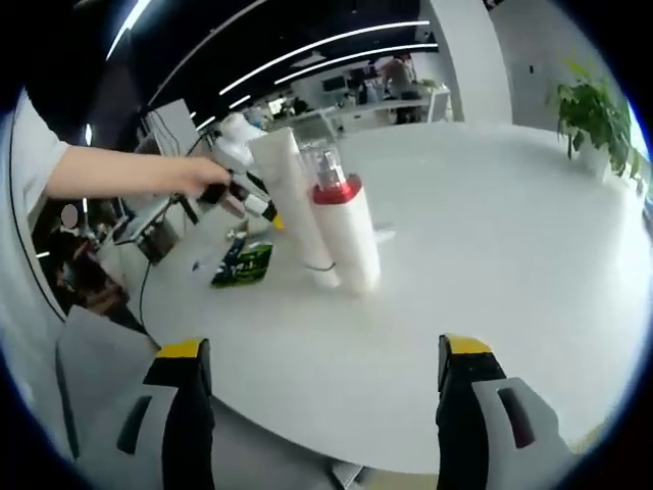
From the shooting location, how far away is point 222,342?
0.242 m

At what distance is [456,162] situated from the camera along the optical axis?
16.97 inches

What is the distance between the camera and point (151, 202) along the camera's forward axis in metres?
0.672

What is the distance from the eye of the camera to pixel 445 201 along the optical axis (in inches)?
12.88

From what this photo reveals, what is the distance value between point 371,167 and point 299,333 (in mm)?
461

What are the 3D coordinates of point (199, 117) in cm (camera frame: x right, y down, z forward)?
(-317.3, -328.3, 416.2)

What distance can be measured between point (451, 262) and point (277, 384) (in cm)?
24.0

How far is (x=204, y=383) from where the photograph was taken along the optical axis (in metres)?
0.072

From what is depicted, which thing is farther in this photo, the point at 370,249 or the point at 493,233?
the point at 493,233

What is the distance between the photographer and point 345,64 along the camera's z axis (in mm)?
3840

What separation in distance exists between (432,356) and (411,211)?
0.240 m

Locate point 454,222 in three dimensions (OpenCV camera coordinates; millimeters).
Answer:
(197, -36, 281)

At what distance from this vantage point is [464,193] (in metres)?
0.328

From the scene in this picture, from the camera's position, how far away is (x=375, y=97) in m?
3.012

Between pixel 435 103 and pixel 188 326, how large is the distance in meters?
1.956

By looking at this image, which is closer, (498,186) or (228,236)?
(498,186)

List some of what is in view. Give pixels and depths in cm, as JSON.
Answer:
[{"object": "tube", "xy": [289, 200], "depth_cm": 19.8}, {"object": "green card", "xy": [243, 264], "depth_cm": 36.6}, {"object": "red-collared bottle", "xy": [346, 232], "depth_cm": 18.9}]

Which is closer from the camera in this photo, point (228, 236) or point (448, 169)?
point (448, 169)
